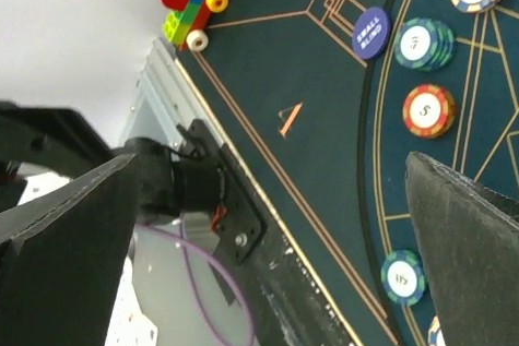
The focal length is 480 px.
Would taping a card over the right half of the image leave the teal chip at (402, 272) mostly uncovered? Answer: no
The teal chip at (402, 272) would vanish from the frame earliest under a pan in which direction, left or right? Answer: left
